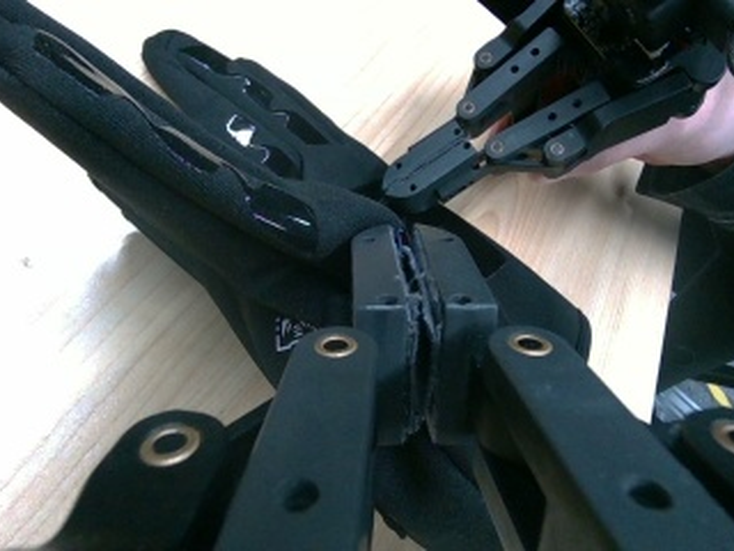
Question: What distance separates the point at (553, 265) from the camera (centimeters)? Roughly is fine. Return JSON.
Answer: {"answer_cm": 26}

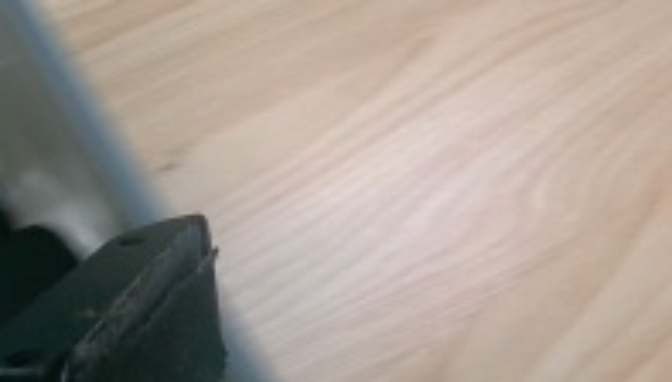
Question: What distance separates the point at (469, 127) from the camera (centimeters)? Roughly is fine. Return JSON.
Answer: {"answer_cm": 26}

